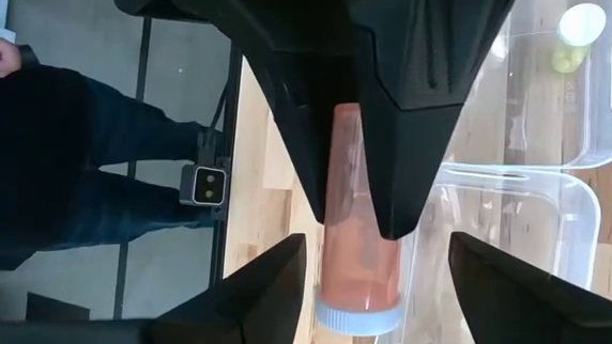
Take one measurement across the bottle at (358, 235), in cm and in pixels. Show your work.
Physical span ≈ 6.3 cm
Opposite edges: (358, 106), (358, 335)
Apparent span = 335 − 106 = 229 px
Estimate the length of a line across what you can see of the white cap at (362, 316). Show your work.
Physical span ≈ 2.4 cm
Opposite edges: (316, 310), (400, 321)
Apparent span = √((400 − 316)² + (321 − 310)²) = 85 px
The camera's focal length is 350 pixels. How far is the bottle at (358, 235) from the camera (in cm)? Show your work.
Distance = focal length × physical span ÷ apparent span = 350 × 6.3 ÷ 229 = 9.6 cm
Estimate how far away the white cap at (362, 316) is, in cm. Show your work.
Distance = focal length × physical span ÷ apparent span = 350 × 2.4 ÷ 85 = 9.9 cm
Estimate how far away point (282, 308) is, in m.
0.081
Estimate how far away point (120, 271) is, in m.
1.869
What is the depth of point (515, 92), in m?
0.297
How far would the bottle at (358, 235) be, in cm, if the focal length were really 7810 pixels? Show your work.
Distance = focal length × physical span ÷ apparent span = 7810 × 6.3 ÷ 229 = 214.9 cm
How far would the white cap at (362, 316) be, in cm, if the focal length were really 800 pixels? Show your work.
Distance = focal length × physical span ÷ apparent span = 800 × 2.4 ÷ 85 = 22.6 cm
